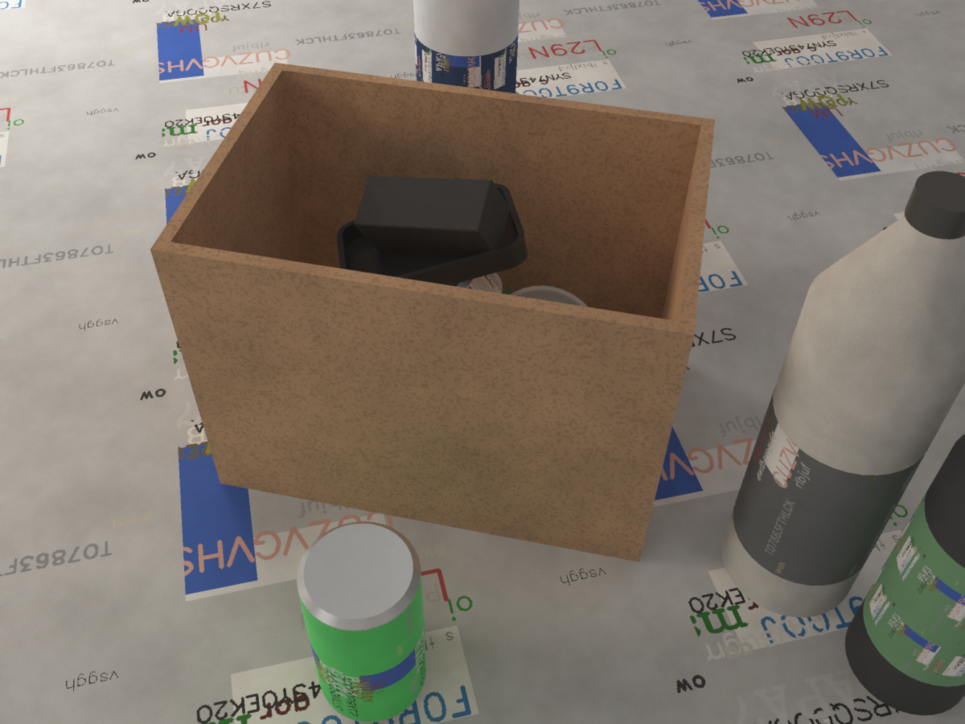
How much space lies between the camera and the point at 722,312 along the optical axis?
0.845 metres

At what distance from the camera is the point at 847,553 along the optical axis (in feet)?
1.960

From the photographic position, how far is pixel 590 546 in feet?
2.224

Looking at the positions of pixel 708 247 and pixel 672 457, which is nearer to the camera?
pixel 672 457

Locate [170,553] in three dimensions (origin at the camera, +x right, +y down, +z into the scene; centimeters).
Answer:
(-21.1, 12.9, 67.9)

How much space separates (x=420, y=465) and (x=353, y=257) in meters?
0.148

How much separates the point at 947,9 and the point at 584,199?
0.759 m

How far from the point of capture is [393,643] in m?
0.537

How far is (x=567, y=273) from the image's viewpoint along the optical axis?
2.499 ft

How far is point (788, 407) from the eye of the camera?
548 millimetres

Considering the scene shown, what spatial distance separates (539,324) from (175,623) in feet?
1.028

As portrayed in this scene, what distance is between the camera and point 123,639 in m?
0.636

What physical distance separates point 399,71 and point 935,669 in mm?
798

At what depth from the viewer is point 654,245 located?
72.5cm

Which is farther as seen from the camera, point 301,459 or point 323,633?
point 301,459

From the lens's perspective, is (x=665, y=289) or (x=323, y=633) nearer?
(x=323, y=633)

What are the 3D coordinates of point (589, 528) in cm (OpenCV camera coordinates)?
(7.1, 11.0, 66.2)
